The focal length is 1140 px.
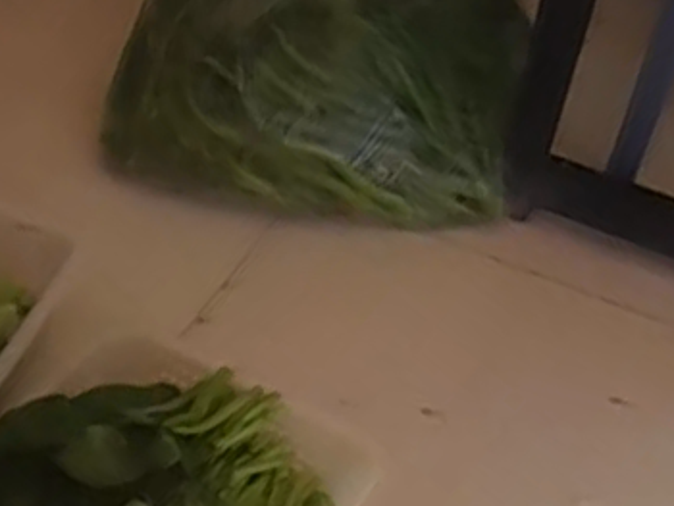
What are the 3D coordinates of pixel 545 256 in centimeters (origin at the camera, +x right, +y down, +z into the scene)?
(23.9, 0.5, 132.9)

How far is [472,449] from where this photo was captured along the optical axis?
110.1 cm

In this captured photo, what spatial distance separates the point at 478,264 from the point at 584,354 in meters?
0.158

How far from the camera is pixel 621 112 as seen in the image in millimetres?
1357

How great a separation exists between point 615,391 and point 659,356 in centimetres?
7.4

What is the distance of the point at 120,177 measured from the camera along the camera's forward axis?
4.341 ft

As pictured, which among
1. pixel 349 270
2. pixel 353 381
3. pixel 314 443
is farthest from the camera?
pixel 349 270

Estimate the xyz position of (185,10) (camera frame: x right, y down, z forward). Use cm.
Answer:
(-16.4, -26.2, 124.2)

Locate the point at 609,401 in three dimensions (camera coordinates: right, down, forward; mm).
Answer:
(280, 153, 1190)

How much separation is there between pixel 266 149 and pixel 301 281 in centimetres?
15.0

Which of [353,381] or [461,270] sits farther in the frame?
[461,270]

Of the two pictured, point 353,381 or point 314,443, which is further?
point 353,381

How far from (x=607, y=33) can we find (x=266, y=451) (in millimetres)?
616

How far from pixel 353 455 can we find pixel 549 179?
51.6 cm

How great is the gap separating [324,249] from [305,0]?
0.898 ft

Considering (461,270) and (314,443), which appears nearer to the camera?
(314,443)

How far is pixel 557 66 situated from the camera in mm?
1264

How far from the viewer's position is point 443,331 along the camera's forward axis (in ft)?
3.989

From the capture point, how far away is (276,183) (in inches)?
49.71

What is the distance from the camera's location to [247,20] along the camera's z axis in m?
1.202

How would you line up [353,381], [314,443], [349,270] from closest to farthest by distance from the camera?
1. [314,443]
2. [353,381]
3. [349,270]

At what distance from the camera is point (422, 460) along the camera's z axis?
1.079 meters

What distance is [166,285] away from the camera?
122.2 cm
